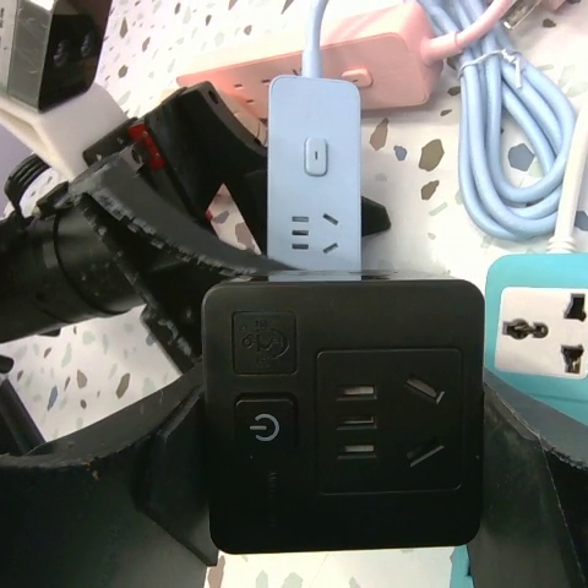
Input: If a robot cleared objects in order of distance from the camera, farthest first, would the pink power strip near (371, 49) be cleared before the black socket block near (344, 380)?
Output: Yes
Input: Relative to the black socket block near (344, 380), does the pink power strip belong to the foreground or the background of the shot?
Output: The background
Input: With pixel rows counted downward from the top edge, which has the larger row number, the black socket block near (344, 380) or the pink power strip?
Output: The black socket block
